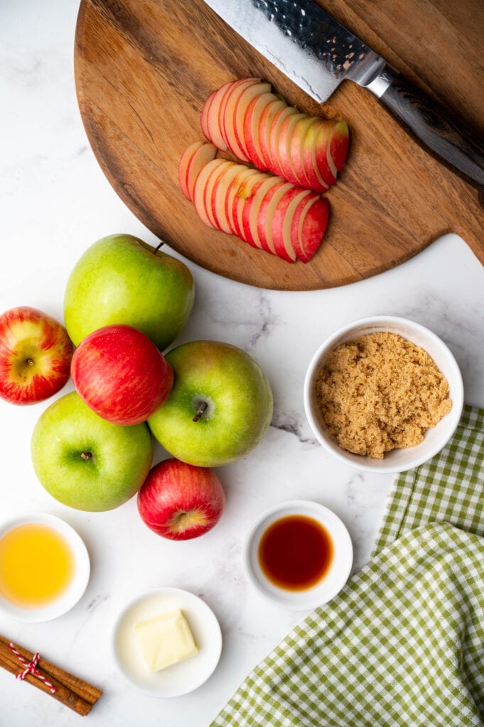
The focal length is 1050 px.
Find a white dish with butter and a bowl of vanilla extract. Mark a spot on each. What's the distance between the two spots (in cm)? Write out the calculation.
White dish with butter: pixel (180, 669), depth ~ 75.5 cm
Bowl of vanilla extract: pixel (298, 554), depth ~ 75.1 cm
Offset across the image ~ 12.0 cm
Depth offset = 75.5 - 75.1 = 0.4 cm
Distance = sqrt(offset across the image**2 + depth offset**2) = sqrt(12.0**2 + 0.4**2) = 12.0 cm
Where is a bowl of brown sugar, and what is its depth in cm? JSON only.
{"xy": [383, 394], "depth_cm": 70.7}
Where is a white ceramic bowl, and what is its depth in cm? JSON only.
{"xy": [431, 434], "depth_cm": 71.3}
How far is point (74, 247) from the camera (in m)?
0.759
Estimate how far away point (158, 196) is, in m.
0.727
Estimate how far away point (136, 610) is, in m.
0.754
